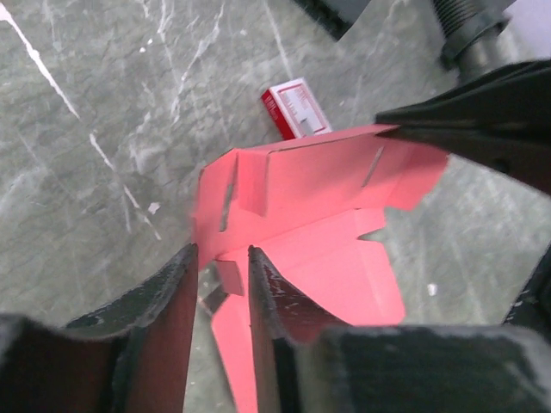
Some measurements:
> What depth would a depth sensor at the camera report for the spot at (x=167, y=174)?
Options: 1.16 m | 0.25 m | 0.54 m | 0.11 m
0.25 m
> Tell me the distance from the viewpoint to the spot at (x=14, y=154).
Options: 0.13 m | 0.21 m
0.21 m
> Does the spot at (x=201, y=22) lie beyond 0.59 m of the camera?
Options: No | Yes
No
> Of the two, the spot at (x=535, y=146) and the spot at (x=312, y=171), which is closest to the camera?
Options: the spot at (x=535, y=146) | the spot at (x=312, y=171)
the spot at (x=535, y=146)
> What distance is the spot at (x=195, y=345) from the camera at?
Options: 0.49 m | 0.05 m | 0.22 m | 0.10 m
0.22 m
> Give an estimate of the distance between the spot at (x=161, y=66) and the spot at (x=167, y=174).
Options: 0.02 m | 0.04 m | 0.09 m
0.09 m
